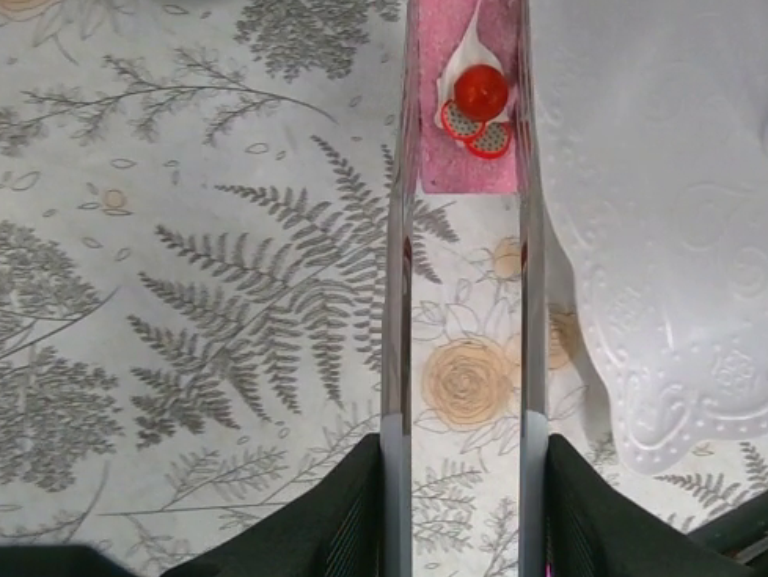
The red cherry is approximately 1.2 cm in width.
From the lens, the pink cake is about 16.3 cm away.
